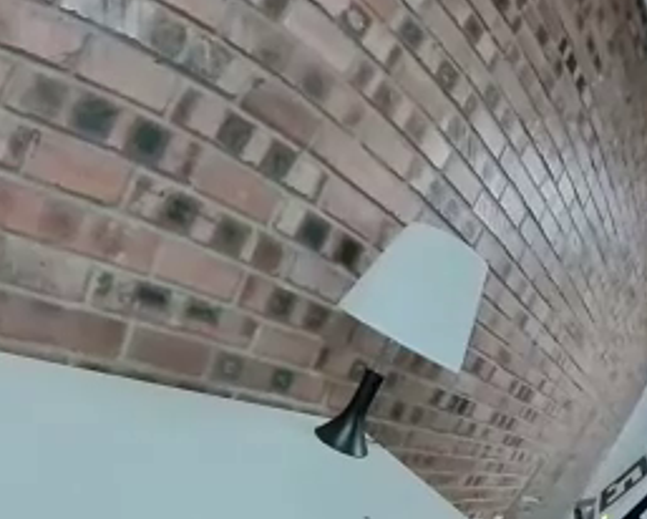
Next: the surface at column 86, row 245 or the black stem located at column 351, row 427, which is closer to the camera?
The surface at column 86, row 245.
What is the Euclidean distance between the black stem located at column 351, row 427 and the surface at column 414, row 495?
~5.9 in.
Where along the depth axis is the surface at column 167, row 182, counting from the camera?
~19.5 in.
Which one is more distant from the lens: the surface at column 527, row 457 or the surface at column 366, row 356?
The surface at column 527, row 457.
